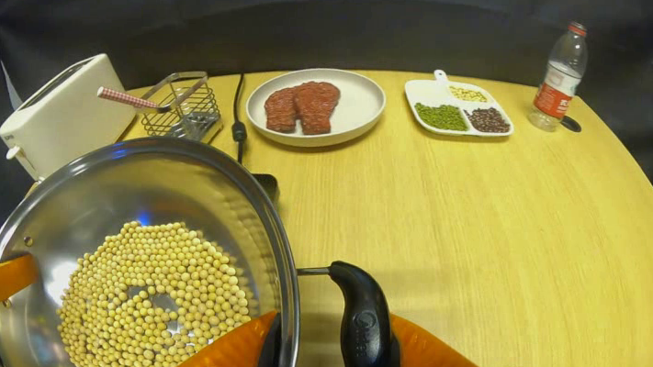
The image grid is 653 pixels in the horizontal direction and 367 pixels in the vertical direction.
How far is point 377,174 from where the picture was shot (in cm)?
33.7

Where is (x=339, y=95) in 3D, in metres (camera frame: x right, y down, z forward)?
(0.021, -0.156, 0.445)

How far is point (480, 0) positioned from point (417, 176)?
1.320ft

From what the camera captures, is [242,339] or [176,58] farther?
[176,58]

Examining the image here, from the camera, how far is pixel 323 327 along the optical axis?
0.698ft

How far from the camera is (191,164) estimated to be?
17.6 cm

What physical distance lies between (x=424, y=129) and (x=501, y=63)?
0.29 meters

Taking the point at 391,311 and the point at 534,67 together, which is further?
the point at 534,67

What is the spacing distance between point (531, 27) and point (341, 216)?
548 mm

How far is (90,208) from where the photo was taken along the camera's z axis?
191 mm

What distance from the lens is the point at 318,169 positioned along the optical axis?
0.35 m

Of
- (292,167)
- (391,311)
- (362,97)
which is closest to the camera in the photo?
(391,311)

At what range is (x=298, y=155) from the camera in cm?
36.4

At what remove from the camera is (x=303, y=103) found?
401 millimetres

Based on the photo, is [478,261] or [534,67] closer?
[478,261]

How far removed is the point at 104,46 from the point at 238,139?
49.5 centimetres

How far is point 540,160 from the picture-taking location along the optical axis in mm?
343

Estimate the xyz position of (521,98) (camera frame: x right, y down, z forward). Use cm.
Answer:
(37.9, -19.1, 46.3)

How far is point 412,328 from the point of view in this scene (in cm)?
11.0

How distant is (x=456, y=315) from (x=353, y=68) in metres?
0.49

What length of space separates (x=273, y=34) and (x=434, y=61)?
12.12 inches

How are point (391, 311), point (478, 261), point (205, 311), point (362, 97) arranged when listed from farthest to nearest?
point (362, 97)
point (478, 261)
point (391, 311)
point (205, 311)

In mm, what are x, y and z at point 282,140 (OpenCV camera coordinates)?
(-54, -60, 359)
